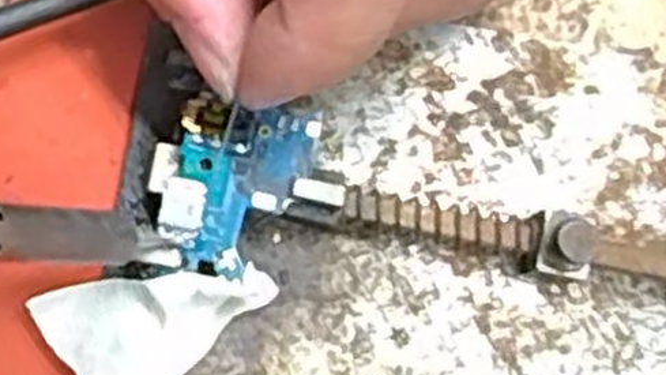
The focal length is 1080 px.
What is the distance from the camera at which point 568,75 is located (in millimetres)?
219

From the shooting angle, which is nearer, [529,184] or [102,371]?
[102,371]

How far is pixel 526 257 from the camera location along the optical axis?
210 mm

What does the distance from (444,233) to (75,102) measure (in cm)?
7.6

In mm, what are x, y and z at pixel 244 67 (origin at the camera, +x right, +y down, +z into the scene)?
(-14, -19, 174)

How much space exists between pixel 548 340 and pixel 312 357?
0.146ft

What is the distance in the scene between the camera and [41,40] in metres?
0.212

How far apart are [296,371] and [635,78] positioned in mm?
88

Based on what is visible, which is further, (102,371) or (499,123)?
(499,123)

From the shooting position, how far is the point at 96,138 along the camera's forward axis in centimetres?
21.1

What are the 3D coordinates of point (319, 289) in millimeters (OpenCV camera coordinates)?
(-3, 19, 207)

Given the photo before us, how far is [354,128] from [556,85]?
41 mm

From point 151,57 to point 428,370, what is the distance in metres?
0.080

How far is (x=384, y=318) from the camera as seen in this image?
20.7 cm

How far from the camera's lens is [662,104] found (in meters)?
0.220

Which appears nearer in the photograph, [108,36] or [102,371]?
[102,371]

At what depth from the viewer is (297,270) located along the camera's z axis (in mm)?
206

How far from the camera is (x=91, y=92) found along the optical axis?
0.695ft

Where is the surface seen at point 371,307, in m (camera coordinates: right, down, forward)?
(0.007, 0.023, 0.207)

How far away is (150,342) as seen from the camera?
193 mm
